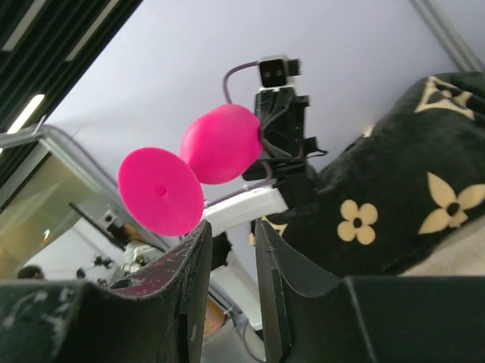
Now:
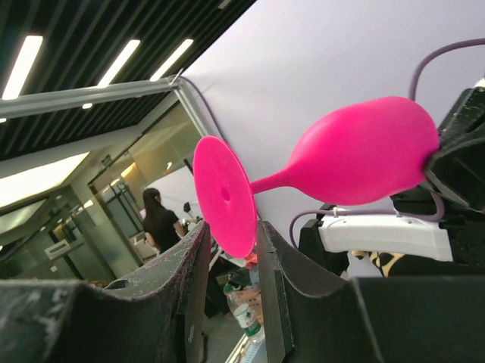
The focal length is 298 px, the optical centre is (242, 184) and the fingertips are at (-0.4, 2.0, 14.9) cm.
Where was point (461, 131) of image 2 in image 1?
[267, 114]
